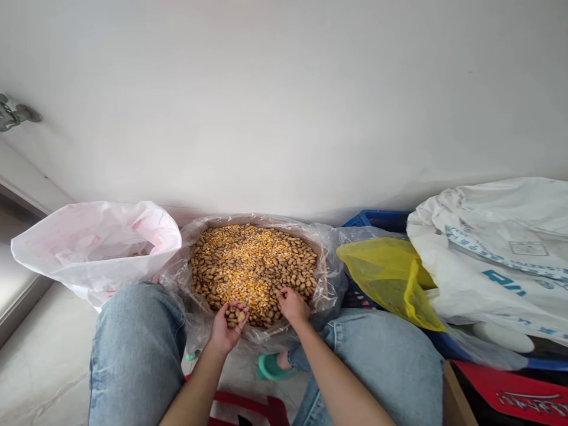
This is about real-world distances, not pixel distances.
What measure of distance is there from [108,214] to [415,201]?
962 mm

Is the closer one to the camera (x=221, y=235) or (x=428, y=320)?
(x=428, y=320)

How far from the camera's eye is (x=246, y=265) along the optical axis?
0.594 metres

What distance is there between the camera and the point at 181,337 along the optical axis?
0.330 metres

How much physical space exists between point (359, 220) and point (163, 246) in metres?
0.632

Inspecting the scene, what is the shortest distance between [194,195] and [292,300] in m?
0.505

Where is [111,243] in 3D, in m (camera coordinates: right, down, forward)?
(-0.733, 0.181, 0.619)

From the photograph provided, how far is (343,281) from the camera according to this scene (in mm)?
645

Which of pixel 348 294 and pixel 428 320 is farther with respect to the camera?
pixel 348 294

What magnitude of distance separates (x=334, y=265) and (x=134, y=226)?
2.314 ft

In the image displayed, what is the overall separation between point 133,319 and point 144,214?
0.440 meters

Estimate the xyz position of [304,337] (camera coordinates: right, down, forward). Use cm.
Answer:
(3.3, 33.4, 41.5)

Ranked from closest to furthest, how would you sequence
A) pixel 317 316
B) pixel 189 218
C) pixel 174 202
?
pixel 317 316, pixel 174 202, pixel 189 218

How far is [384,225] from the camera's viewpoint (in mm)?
806

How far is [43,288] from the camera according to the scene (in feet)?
1.519

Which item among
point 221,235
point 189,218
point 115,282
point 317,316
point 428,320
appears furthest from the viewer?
point 189,218

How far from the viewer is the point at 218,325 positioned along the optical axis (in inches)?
15.26

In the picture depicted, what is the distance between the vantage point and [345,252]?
61.8 centimetres

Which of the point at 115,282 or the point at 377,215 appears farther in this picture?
the point at 377,215

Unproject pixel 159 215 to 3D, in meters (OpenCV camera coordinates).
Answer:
(-0.398, 0.014, 0.516)

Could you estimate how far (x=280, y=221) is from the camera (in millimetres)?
746

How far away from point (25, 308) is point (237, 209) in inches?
36.55

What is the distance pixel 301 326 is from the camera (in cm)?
43.2
